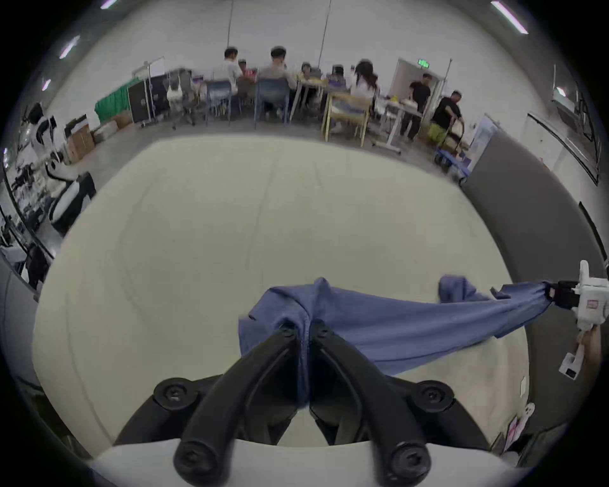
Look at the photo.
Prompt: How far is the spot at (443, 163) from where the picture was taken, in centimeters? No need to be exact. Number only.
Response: 265

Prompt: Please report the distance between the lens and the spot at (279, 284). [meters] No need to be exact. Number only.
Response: 0.33

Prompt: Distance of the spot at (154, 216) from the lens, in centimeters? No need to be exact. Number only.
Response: 39

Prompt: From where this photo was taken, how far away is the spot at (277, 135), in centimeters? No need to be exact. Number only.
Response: 206

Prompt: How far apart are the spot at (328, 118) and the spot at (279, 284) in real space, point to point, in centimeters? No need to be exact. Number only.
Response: 236

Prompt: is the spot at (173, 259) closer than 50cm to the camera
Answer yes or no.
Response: yes

